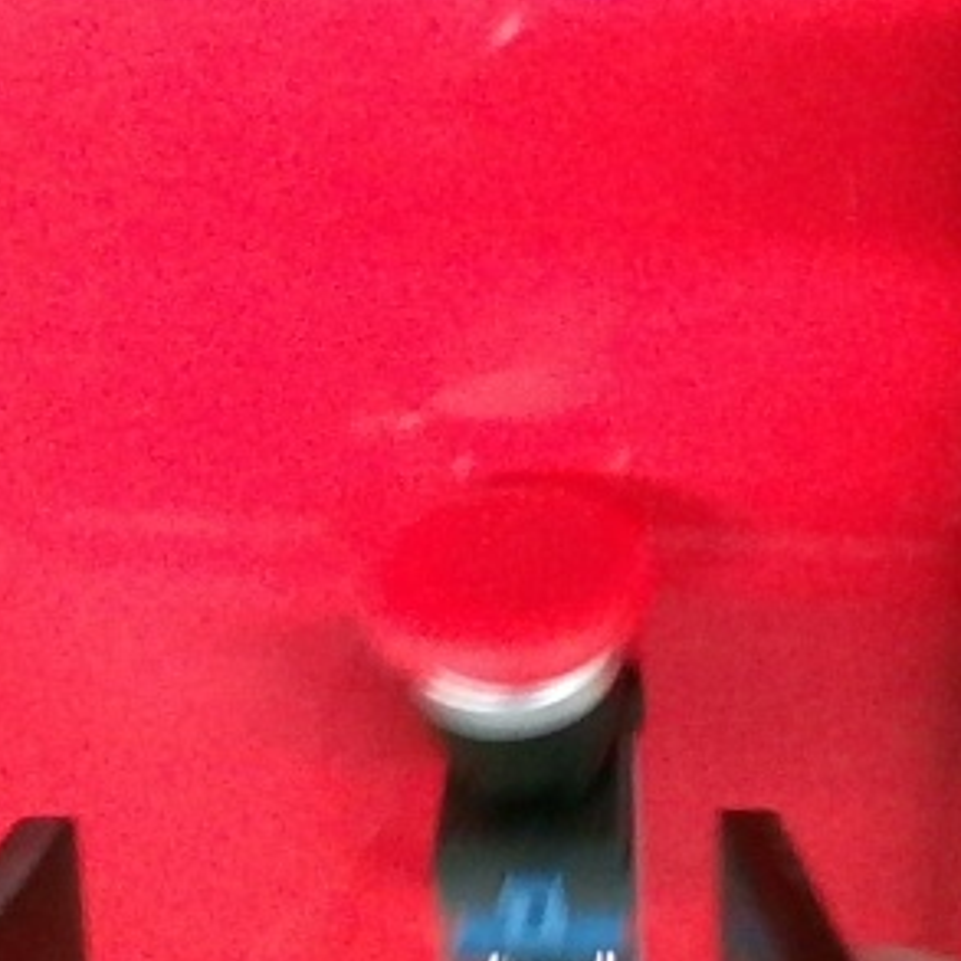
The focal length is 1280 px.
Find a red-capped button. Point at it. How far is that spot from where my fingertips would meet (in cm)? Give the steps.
Where the fingertips would meet: at (402, 911), depth: about 16.4 cm
Red-capped button: at (513, 582), depth: about 16.9 cm
Forward = object depth - fingertip depth = 16.9 - 16.4 = 0.5 cm
Right of the fingertips: about 1.4 cm
Down from the fingertips: about -4.2 cm
Distance = sqrt(forward^2 + right^2 + down^2) = sqrt(0.5^2 + 1.4^2 + (-4.2)^2) = 4.5 cm
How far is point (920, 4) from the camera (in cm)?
15.7
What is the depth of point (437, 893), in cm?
18.1
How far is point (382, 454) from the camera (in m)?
0.193
